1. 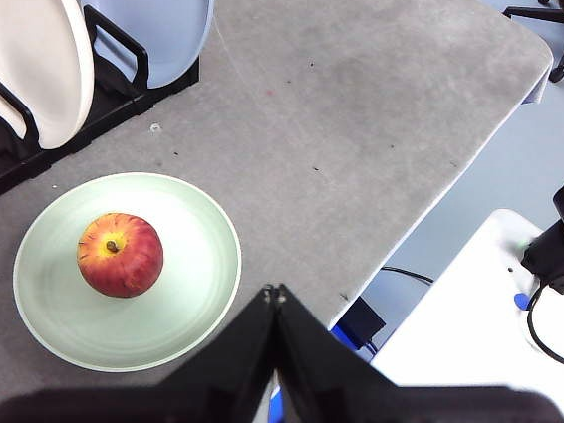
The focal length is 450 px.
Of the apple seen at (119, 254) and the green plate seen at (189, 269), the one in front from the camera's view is the apple.
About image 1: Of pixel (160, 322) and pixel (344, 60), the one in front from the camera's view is pixel (160, 322).
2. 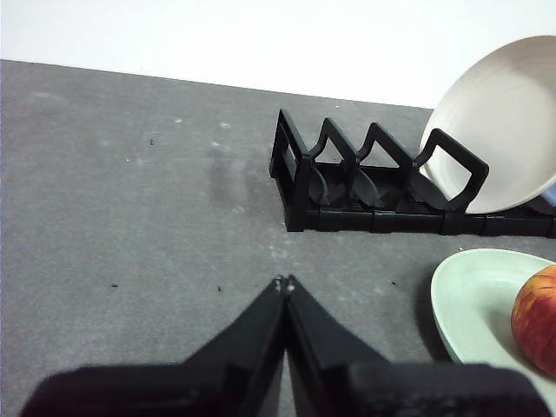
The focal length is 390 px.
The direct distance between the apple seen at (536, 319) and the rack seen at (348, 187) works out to 192 millimeters.
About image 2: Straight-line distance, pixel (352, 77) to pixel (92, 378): 767 millimeters.
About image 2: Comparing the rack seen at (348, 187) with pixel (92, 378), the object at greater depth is the rack seen at (348, 187).
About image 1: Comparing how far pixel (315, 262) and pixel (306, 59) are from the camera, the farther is pixel (306, 59).
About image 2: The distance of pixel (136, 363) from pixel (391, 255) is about 230 millimeters.
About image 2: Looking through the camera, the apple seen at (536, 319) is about 256 millimeters away.
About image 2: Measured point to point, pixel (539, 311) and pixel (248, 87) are 603 millimeters apart.
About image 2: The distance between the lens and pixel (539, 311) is 256 millimeters.
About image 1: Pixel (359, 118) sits 599 millimeters from the camera.
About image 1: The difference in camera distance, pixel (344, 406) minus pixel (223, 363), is -31 millimeters.
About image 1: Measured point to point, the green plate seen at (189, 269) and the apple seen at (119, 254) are 82 millimeters apart.
